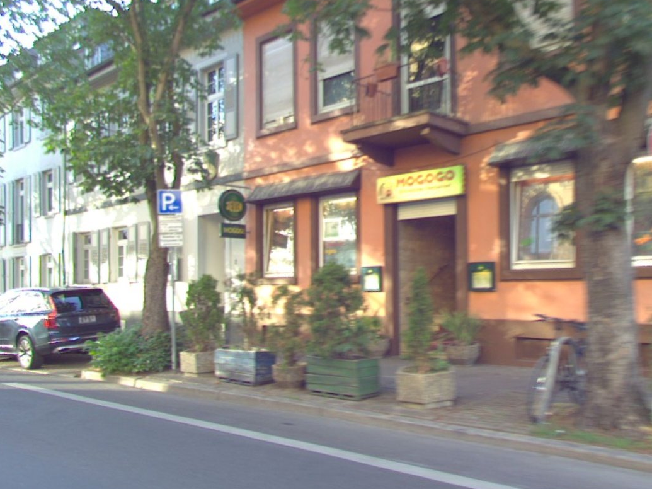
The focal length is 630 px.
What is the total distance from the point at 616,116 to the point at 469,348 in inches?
210

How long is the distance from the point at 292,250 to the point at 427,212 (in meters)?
3.88

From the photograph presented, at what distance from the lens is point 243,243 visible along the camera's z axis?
16101 millimetres

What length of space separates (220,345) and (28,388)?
129 inches

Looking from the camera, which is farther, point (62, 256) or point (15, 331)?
point (62, 256)

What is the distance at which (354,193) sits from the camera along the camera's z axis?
13.4 meters

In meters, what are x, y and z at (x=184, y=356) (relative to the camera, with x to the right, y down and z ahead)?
(-2.40, 1.87, 10.94)

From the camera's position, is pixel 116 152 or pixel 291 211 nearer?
pixel 116 152

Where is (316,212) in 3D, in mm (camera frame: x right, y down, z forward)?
(-183, -694, 14235)

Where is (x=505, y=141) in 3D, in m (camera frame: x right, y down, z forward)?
(3.13, -1.75, 10.79)

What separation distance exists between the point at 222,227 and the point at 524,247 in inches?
293

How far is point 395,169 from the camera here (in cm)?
1259

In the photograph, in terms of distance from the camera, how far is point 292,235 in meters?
14.7

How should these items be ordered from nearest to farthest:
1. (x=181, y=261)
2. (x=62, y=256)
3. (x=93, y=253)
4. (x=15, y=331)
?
(x=15, y=331)
(x=181, y=261)
(x=93, y=253)
(x=62, y=256)

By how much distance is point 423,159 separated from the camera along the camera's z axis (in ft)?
39.7

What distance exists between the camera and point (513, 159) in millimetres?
10707

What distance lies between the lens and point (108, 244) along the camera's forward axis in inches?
837

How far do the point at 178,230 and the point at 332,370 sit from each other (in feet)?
14.8

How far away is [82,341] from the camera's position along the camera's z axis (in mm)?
14147

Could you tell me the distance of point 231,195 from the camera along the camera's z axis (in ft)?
51.5

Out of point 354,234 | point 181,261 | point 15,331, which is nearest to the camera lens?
point 354,234

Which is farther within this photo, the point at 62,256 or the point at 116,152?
the point at 62,256

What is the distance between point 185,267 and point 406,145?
26.9ft
